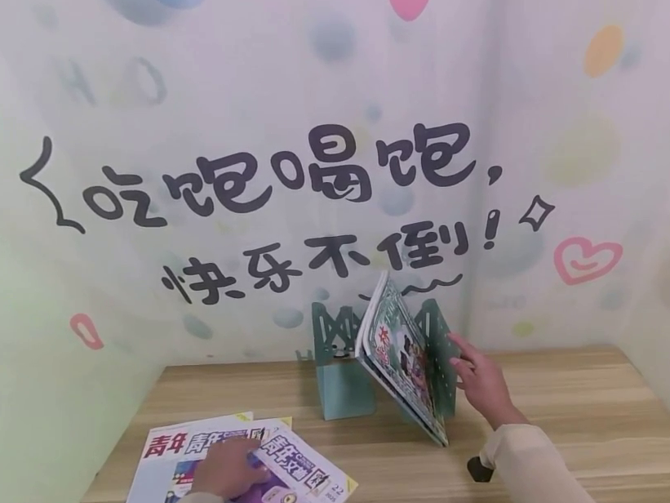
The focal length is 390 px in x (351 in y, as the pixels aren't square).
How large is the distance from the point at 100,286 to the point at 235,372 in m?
0.329

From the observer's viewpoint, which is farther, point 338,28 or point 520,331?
point 520,331

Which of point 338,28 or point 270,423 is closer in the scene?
point 338,28

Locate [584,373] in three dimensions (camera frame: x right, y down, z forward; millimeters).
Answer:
(525, 284, 754)

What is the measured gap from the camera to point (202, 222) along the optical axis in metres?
0.653

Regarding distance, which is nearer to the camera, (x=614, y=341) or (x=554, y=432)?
(x=554, y=432)

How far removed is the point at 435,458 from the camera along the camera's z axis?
62.5cm

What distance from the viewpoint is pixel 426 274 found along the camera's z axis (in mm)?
704

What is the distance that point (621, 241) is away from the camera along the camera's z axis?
660 millimetres

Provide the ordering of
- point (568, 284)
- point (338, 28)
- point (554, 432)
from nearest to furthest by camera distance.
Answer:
point (338, 28), point (554, 432), point (568, 284)

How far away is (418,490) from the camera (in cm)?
58.0

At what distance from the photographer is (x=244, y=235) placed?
2.220ft

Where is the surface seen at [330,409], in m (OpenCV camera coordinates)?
(-0.009, 0.328, 0.725)

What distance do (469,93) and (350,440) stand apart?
643 mm

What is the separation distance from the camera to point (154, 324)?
796 millimetres

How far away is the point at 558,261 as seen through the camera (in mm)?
702

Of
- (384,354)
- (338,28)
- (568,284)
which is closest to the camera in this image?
(338,28)

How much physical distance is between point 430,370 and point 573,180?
18.52 inches

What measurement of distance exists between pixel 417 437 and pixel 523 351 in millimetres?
351

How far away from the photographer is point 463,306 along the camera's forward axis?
0.760m

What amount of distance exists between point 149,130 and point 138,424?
1.889 feet

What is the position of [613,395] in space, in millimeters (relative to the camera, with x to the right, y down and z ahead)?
(544, 311, 691)

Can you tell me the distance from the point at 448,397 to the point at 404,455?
5.76 inches
